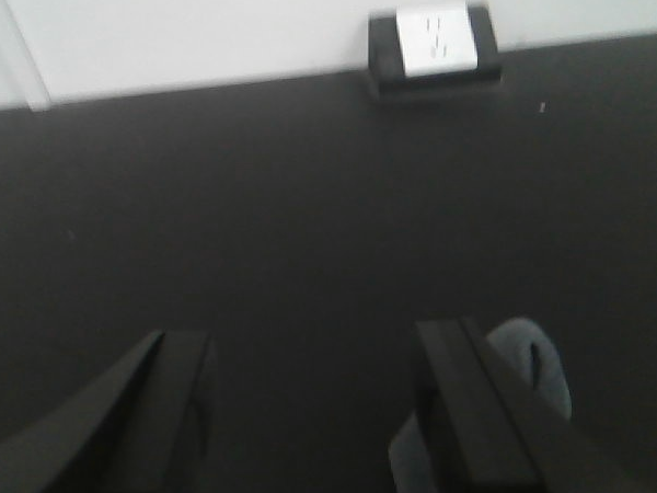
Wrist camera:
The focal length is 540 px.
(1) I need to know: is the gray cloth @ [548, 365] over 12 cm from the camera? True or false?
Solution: True.
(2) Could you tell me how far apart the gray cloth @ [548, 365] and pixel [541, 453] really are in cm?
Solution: Around 20.2 cm.
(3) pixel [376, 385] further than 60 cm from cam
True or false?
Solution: False.
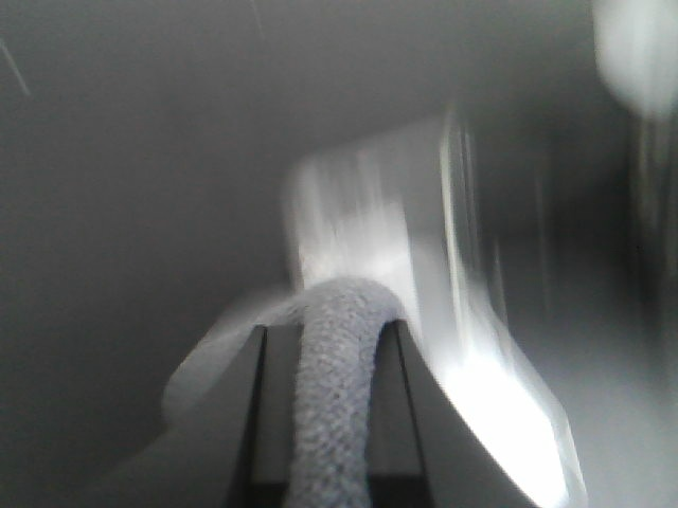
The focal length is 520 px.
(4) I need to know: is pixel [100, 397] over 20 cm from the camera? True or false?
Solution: True.
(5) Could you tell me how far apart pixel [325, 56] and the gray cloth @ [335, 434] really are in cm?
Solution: Around 61.8 cm.
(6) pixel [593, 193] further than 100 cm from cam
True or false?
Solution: False.
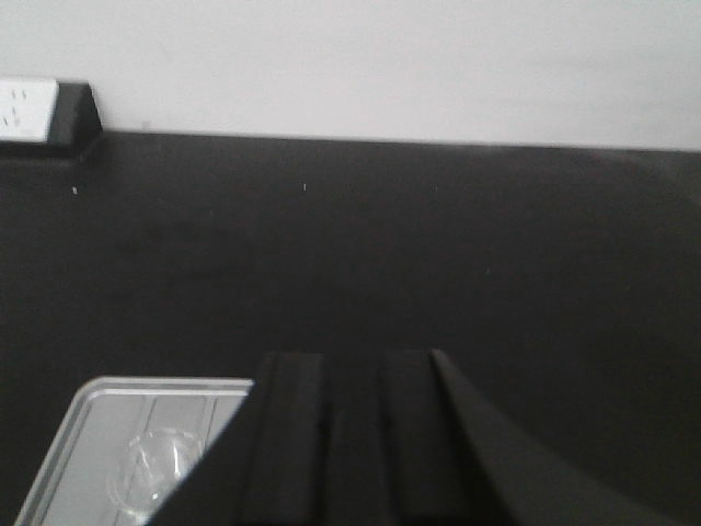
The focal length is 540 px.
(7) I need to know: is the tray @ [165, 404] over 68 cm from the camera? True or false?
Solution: False.
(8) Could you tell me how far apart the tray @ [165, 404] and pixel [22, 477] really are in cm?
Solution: Around 9.7 cm.
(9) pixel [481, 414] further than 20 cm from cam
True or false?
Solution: False.
